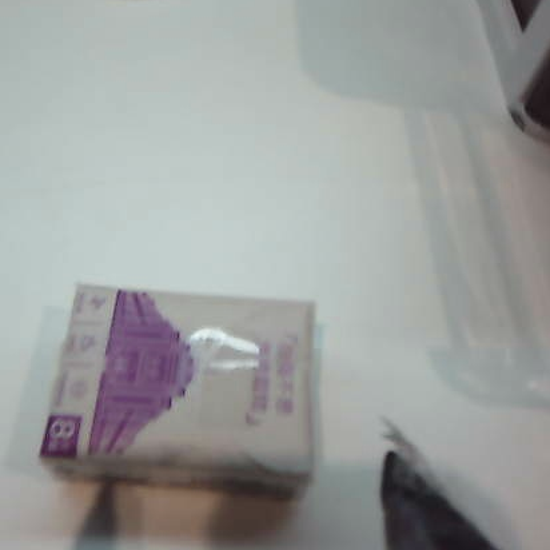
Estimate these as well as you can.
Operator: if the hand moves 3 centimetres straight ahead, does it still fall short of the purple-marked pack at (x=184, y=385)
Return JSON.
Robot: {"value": true}
